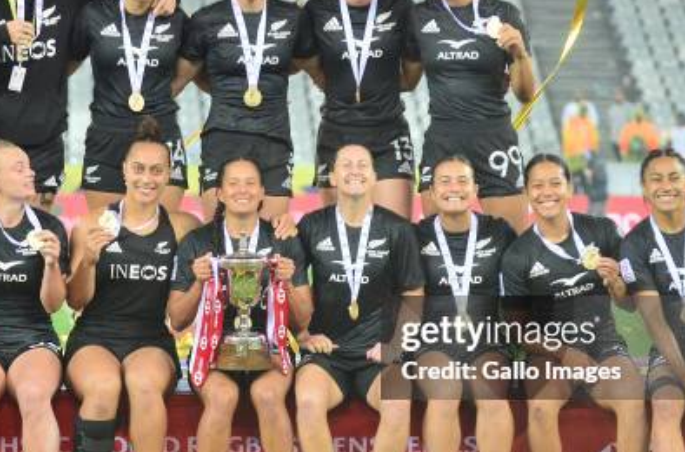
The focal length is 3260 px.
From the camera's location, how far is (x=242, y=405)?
10.6m

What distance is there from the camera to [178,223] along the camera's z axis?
11.2m

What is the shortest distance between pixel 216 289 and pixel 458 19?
2.04 metres

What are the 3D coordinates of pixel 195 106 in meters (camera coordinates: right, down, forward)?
(-1.78, -1.44, 39.48)

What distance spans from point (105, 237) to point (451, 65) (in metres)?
1.91

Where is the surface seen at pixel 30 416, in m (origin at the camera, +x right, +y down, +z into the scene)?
(-0.97, 0.59, 10.12)

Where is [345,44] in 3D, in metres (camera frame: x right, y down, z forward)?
(0.01, -0.67, 12.10)

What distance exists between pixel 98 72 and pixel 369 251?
187 centimetres

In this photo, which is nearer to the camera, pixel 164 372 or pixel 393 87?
pixel 164 372

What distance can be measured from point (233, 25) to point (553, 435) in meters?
2.38

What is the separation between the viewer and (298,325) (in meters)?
10.7

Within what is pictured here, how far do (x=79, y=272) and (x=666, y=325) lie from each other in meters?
1.91

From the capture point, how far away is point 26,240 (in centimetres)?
1050

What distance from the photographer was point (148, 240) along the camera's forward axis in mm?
10850

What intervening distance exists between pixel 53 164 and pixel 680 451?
3.21 metres

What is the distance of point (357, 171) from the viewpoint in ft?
35.0

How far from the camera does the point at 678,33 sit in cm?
4256

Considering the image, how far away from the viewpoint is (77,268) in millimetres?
10549

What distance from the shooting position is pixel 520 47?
11.7 meters
